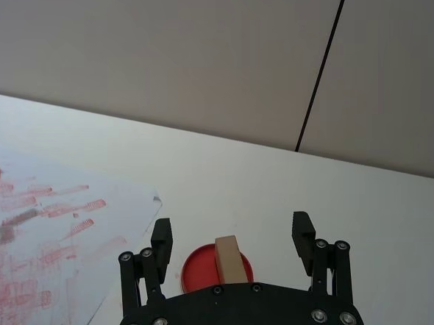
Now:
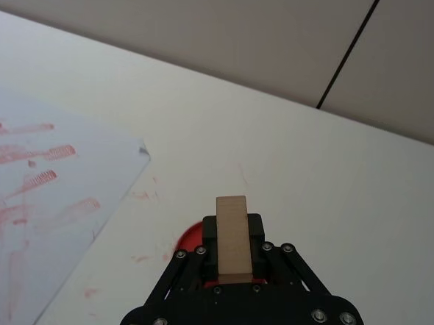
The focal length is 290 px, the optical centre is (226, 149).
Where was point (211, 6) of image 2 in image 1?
[200, 83]
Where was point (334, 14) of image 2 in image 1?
[293, 79]
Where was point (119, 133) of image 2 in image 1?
[137, 187]
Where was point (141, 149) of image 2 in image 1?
[155, 197]
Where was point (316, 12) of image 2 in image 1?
[280, 80]
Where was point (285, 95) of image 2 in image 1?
[267, 144]
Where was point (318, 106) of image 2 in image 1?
[296, 149]
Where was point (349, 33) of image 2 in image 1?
[308, 91]
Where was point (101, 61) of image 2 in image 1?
[119, 133]
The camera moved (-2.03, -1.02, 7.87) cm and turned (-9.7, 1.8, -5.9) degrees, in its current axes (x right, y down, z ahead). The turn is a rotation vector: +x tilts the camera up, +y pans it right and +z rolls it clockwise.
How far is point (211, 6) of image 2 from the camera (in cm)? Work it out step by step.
Same point in image 1: (200, 83)
Lens distortion: small
Without the rotation = (200, 83) rotated by (9.7, -1.8, 5.9) degrees = (199, 26)
Disparity in y = 26 - 6 = 20 px
Pixels from centre = 26 - 149 = -123 px
Depth = (focal length × move down - pixels from centre × move ahead) / disparity = (290 × (-1.02) - (-123) × 7.87) / 20 = (-295.8 - (-968.01)) / 20 = 672.21 / 20 = 33.6 cm
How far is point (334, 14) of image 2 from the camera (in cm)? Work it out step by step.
Same point in image 1: (293, 79)
Lens distortion: small
Without the rotation = (293, 79) rotated by (9.7, -1.8, 5.9) degrees = (297, 32)
Disparity in x = 297 - 334 = -37 px
Pixels from centre = 297 - 226 = 71 px
Depth = (focal length × move right - pixels from centre × move ahead) / disparity = (290 × (-2.03) - 71 × 7.87) / (-37) = (-588.7 - 558.77) / (-37) = -1147.47 / (-37) = 31.0 cm
